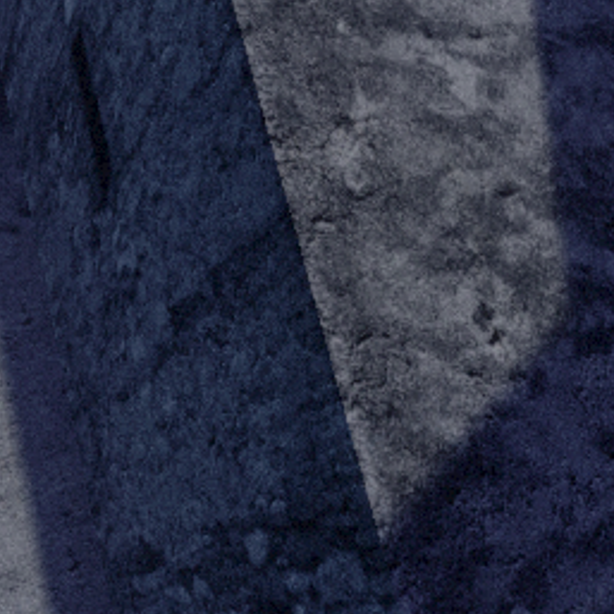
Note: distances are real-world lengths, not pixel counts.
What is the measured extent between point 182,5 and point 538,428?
79.1 inches

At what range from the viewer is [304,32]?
2.70 meters

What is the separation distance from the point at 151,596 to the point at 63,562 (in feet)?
5.83

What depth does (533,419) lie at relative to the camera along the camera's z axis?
8.44 ft

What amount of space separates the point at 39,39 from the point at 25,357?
2355 mm

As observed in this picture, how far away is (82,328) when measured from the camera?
4.86 metres

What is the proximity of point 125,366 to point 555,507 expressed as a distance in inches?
96.4

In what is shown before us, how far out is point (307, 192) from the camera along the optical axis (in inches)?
97.9

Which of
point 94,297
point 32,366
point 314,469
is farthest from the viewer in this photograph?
point 32,366

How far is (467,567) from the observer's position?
7.50 feet

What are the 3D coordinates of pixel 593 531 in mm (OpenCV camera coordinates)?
(1001, 788, 2523)

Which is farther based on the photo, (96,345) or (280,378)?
(96,345)

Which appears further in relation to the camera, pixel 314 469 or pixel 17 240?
pixel 17 240

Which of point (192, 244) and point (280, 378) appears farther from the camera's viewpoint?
point (192, 244)

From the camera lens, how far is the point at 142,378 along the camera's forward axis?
398 cm

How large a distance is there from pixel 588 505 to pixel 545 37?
81.3 inches

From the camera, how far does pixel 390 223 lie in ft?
8.48

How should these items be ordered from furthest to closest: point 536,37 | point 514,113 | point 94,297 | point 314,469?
point 94,297, point 536,37, point 514,113, point 314,469

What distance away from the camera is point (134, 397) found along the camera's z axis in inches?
163

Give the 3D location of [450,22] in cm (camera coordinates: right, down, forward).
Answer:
(59, -115, 304)

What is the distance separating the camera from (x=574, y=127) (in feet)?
10.4

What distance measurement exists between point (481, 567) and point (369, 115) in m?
1.56

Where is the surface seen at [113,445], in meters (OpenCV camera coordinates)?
(-1.00, 0.76, 4.60)
